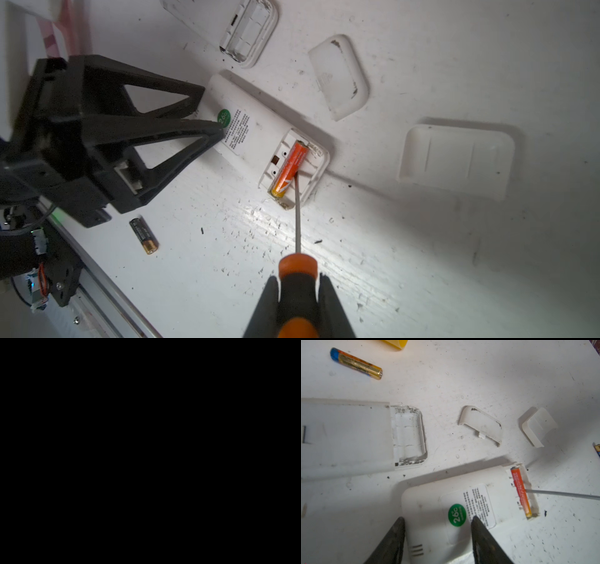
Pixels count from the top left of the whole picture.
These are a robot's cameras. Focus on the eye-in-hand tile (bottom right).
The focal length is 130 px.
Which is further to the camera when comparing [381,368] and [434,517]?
[381,368]

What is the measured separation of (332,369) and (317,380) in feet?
0.05

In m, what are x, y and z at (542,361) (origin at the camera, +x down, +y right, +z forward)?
(-0.161, 0.174, 0.261)

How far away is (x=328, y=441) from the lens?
0.08 metres

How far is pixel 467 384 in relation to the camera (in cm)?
16.4

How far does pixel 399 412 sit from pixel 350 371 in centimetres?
6.0

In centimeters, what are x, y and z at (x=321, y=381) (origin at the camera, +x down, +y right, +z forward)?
(-5.7, -11.0, 9.8)

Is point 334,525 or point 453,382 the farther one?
point 453,382

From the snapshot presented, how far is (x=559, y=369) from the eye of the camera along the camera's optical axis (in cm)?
28.0

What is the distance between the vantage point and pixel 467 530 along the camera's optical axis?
0.324 ft

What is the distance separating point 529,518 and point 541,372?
24.1 cm

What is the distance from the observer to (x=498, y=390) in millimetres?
186

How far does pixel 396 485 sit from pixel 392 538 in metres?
0.04

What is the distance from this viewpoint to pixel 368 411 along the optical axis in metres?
0.09

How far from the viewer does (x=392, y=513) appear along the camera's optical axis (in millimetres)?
98

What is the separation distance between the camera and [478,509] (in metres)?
0.11

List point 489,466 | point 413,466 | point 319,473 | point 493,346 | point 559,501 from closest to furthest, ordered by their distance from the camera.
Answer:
point 319,473
point 413,466
point 489,466
point 559,501
point 493,346

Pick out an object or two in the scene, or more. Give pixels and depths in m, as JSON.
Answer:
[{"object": "remote control", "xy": [425, 495], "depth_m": 0.097}]
